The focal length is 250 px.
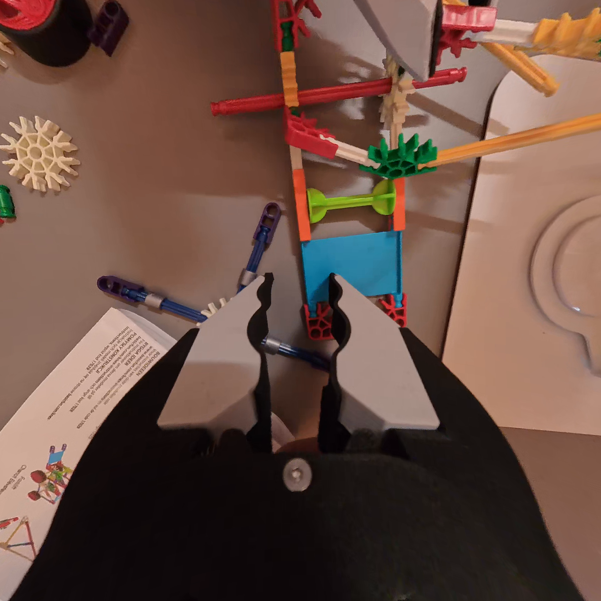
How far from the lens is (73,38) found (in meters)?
0.131

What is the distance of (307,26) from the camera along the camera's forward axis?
0.462 ft

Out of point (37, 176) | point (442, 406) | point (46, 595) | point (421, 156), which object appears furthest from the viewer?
point (37, 176)

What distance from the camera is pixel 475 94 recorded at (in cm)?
14.9

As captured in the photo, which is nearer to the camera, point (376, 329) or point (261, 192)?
point (376, 329)

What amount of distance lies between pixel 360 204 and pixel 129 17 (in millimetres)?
162

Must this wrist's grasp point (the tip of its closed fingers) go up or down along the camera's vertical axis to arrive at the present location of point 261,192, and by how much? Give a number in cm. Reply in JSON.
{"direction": "up", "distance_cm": 5.0}

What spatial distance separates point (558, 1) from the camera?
143mm

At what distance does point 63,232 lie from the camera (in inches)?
5.92

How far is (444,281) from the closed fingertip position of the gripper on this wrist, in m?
0.094

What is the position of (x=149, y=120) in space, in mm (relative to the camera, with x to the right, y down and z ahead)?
(-86, -103, 145)

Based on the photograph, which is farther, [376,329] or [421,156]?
[421,156]

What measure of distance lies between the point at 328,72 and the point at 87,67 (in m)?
0.134

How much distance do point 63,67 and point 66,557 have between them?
0.713 feet

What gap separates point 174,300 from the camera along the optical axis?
0.159 m

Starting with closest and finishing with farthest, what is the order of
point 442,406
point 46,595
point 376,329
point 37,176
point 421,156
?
1. point 46,595
2. point 442,406
3. point 376,329
4. point 421,156
5. point 37,176

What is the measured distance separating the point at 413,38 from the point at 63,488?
0.278m

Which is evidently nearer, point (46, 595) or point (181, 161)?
point (46, 595)

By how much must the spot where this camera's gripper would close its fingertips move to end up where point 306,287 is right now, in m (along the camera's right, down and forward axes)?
(0.003, 0.007, 0.003)

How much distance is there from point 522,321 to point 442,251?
0.232ft

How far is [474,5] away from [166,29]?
15.1cm

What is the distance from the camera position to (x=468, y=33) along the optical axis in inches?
3.74

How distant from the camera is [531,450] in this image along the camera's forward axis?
18.1 cm

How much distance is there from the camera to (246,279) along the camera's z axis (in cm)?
15.1

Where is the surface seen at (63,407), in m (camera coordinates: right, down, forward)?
(-0.134, 0.061, 0.143)

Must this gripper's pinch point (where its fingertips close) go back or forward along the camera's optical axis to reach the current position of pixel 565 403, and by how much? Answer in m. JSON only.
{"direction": "forward", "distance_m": 0.021}

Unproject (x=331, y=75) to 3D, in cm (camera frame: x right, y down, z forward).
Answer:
(1.8, -12.9, 14.5)
